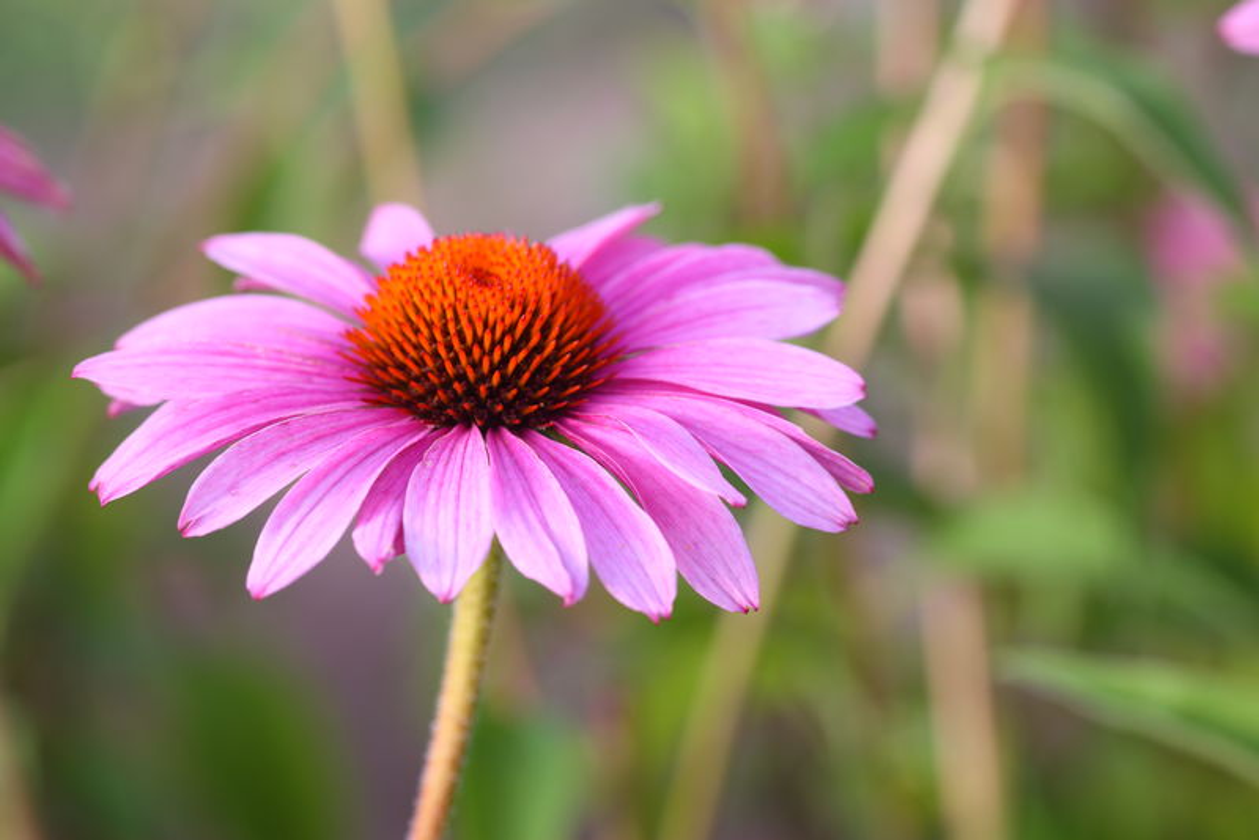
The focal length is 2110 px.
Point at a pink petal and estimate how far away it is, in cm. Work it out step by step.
Location: (213, 372)
Opposite edges: (74, 375), (354, 368)
Apparent size = √((354 - 74)² + (375 - 368)²) = 280 px
Physical size ≈ 3.3 cm
Depth = focal length × physical size / apparent size = 2110 × 3.3 / 280 = 24.9 cm
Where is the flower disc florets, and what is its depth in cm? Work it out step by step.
Location: (483, 334)
Opposite edges: (348, 334), (612, 343)
Apparent size = √((612 - 348)² + (343 - 334)²) = 264 px
Physical size ≈ 3.3 cm
Depth = focal length × physical size / apparent size = 2110 × 3.3 / 264 = 26.4 cm
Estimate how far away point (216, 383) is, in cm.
24.4
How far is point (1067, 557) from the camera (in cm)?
36.0
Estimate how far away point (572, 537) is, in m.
0.228
